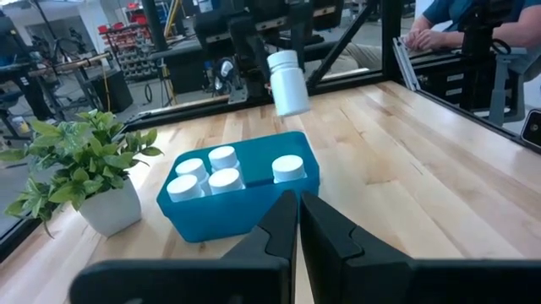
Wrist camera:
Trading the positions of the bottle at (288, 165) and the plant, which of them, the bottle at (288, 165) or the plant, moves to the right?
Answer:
the plant
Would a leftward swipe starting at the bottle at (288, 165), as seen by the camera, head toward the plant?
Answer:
yes
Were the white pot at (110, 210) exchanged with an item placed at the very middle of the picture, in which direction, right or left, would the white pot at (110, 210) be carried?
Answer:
right
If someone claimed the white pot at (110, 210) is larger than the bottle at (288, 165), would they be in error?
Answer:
no
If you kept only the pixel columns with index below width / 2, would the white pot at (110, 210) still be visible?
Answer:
yes
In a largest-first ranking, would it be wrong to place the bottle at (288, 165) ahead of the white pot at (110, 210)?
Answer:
yes
